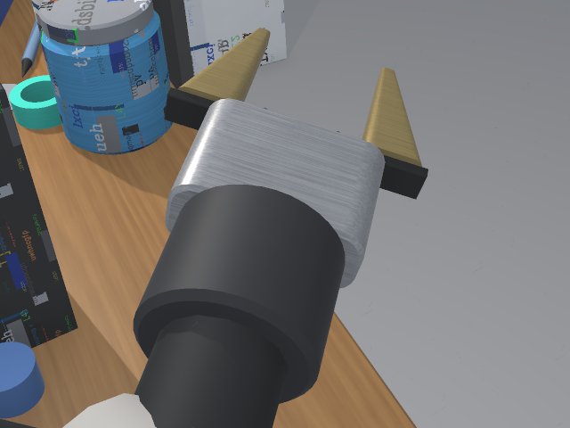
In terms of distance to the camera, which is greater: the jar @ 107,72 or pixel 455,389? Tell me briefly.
Ranking the jar @ 107,72 and pixel 455,389 by depth, the farther comes out as pixel 455,389.
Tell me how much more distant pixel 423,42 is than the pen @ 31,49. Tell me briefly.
Measured from the camera, pixel 423,42 sits behind the pen @ 31,49 by 169.4 cm.
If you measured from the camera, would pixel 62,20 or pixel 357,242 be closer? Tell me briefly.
Looking at pixel 62,20 and pixel 357,242, the camera sits closer to pixel 357,242.
